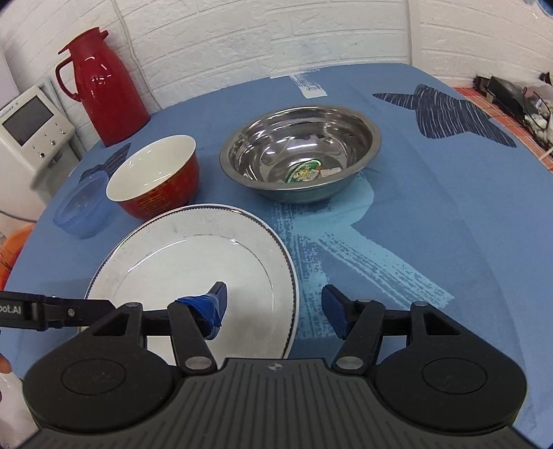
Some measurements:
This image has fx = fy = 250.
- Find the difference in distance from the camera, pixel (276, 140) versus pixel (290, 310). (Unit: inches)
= 5.2
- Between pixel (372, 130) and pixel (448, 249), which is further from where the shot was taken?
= pixel (372, 130)
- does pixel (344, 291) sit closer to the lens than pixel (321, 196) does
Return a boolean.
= True
